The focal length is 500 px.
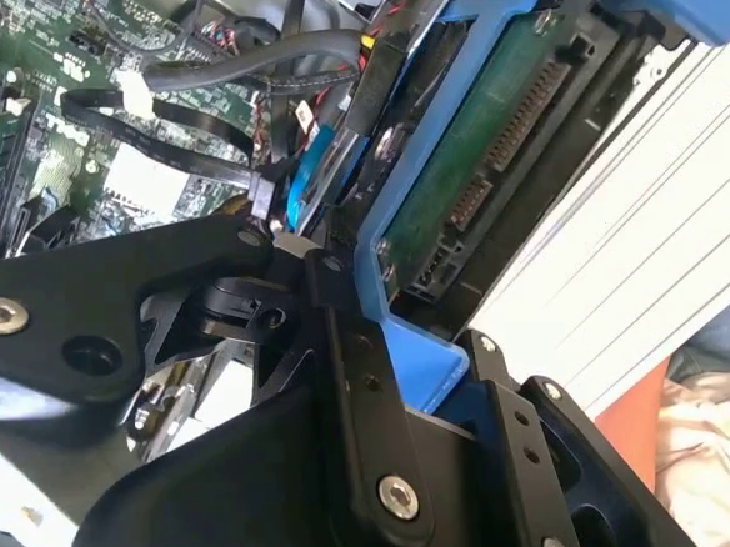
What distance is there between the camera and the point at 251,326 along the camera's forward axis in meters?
0.111

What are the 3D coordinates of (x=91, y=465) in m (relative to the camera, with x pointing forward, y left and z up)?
(0.065, 0.036, -0.025)

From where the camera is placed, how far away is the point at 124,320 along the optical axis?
73mm

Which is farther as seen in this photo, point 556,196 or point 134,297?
point 556,196

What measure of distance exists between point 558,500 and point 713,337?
0.771m

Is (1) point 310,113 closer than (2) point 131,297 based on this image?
No

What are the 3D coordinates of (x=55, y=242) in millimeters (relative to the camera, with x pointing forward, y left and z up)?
(291, 184, 18)

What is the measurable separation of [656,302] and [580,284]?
0.075 meters

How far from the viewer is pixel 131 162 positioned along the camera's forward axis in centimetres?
31.2

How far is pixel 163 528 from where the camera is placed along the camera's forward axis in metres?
0.053

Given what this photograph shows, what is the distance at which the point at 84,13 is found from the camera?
0.277 meters

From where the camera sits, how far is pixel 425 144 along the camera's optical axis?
13.3cm

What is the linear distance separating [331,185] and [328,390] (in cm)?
12.9

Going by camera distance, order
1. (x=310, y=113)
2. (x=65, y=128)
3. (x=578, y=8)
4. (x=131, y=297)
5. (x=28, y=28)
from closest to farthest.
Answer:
(x=131, y=297) → (x=578, y=8) → (x=310, y=113) → (x=28, y=28) → (x=65, y=128)

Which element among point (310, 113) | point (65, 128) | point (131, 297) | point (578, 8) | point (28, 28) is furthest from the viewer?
point (65, 128)

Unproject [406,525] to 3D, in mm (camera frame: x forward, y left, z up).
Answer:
(61, -5, -32)

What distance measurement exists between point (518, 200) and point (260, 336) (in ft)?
0.227

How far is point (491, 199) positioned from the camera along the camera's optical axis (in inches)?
4.73

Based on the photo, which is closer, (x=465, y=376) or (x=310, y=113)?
(x=465, y=376)

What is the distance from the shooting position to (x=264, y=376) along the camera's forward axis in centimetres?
11.3

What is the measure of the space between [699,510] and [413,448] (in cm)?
64.9

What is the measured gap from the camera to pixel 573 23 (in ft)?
0.349
